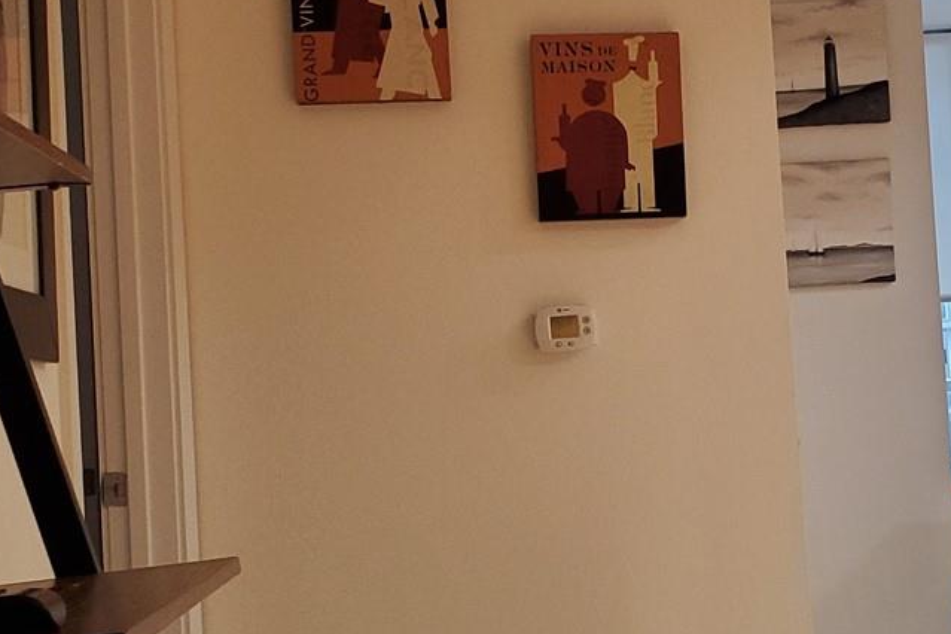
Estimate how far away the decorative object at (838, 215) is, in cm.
432.0
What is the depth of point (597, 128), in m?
3.434
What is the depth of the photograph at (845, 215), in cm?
432.0
